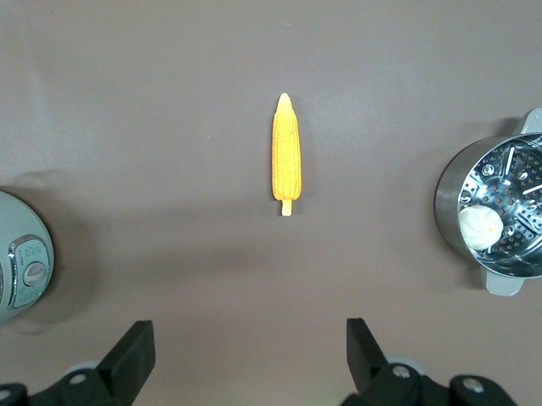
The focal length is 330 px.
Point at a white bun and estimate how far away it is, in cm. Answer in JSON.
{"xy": [476, 229], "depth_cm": 55.4}
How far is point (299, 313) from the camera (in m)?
0.63
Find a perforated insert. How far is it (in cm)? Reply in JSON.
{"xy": [511, 191], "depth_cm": 58.9}
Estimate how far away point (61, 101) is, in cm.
58.1
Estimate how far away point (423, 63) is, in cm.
55.9
